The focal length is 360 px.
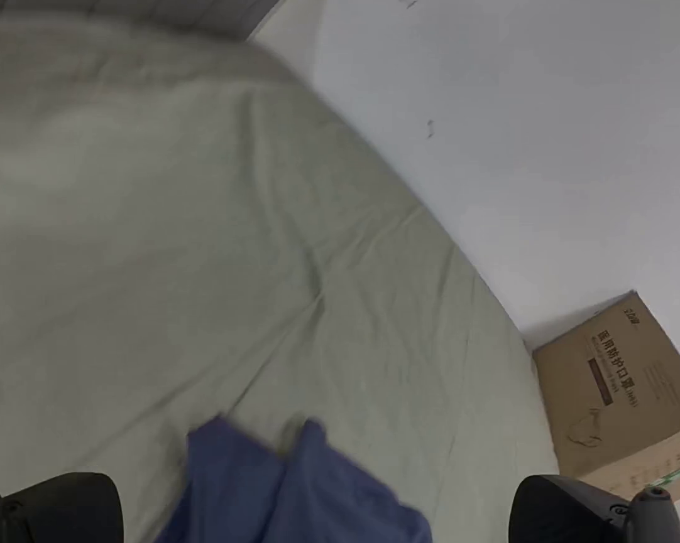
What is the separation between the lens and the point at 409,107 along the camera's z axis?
98.7 centimetres

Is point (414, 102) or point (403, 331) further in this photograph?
point (414, 102)

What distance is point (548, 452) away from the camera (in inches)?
31.18

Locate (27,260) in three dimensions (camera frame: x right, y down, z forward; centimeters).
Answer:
(-18.7, -1.2, 16.1)

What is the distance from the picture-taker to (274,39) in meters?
0.947

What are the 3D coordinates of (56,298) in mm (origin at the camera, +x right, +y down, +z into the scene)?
(-165, 12, 165)

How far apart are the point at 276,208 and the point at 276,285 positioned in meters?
0.119

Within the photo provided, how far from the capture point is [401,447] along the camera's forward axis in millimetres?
327

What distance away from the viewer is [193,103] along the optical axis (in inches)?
16.28

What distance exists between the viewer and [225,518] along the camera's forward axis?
0.162 m

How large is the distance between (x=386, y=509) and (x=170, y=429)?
19.1 centimetres

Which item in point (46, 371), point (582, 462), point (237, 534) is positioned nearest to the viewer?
point (46, 371)

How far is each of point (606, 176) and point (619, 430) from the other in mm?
779

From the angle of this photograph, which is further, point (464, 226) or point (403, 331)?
point (464, 226)

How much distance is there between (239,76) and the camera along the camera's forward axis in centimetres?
60.0

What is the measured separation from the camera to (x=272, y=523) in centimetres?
17.8

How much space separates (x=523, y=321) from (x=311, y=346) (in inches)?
46.64

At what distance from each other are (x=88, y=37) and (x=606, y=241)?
56.95 inches

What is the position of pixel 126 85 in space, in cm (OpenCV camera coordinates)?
(-24.1, -22.3, 33.1)

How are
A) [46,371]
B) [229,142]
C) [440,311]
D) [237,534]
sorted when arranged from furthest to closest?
[440,311] → [229,142] → [237,534] → [46,371]

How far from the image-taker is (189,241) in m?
0.276

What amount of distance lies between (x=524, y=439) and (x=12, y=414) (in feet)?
2.731

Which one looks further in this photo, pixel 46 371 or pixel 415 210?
pixel 415 210
